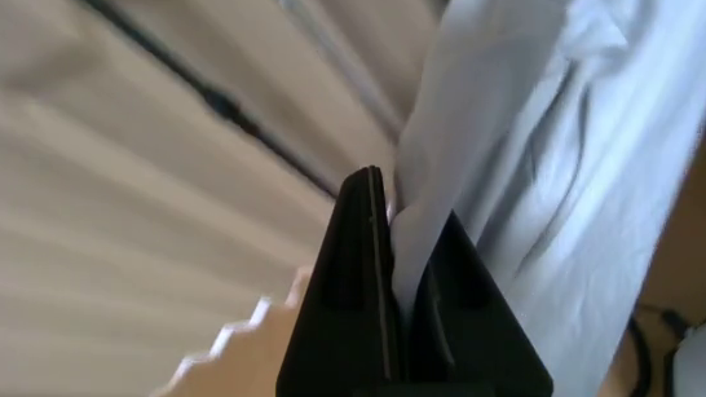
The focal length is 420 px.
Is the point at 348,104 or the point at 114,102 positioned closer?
the point at 114,102

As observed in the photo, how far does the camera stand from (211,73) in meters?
0.743

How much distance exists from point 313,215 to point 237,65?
1.736 ft

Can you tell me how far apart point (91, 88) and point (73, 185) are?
9.02 inches

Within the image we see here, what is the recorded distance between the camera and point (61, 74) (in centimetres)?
64.8

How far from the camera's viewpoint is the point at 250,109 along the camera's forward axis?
826 mm

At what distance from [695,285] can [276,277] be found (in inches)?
42.18

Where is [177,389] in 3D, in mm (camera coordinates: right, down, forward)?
(-649, 708, 1550)

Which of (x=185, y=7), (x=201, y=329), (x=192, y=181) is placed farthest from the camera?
(x=201, y=329)

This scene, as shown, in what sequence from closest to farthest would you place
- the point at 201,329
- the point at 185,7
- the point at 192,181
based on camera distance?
the point at 185,7 → the point at 192,181 → the point at 201,329

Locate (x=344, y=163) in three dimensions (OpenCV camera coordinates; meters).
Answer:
(-0.023, -0.092, 1.095)

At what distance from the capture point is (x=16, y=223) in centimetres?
80.5

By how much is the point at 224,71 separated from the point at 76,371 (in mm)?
1098

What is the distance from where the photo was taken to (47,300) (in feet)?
3.294

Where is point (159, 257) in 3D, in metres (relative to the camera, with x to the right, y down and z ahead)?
(-0.475, 0.145, 1.032)

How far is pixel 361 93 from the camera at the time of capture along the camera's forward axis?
34.64 inches

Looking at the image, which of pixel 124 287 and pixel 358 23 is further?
pixel 124 287

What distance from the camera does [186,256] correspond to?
1.074m

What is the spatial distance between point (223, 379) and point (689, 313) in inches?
53.43

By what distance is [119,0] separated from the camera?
0.604m

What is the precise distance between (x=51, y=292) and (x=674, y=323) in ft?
4.458

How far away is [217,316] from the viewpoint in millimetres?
1345
